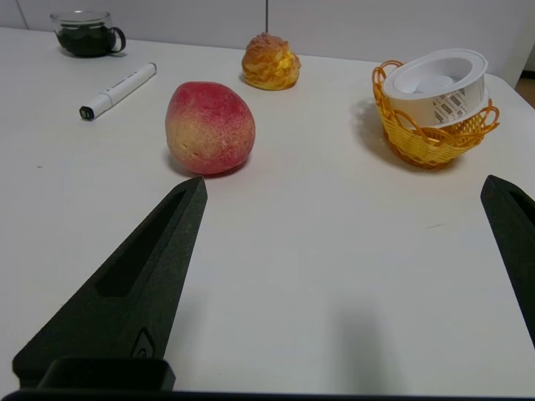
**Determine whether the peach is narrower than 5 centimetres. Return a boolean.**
false

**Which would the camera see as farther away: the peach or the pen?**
the pen

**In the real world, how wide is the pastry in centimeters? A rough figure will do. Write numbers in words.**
seven centimetres

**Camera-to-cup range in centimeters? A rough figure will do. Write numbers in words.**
fifty centimetres

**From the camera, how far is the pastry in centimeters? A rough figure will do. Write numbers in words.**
forty-six centimetres

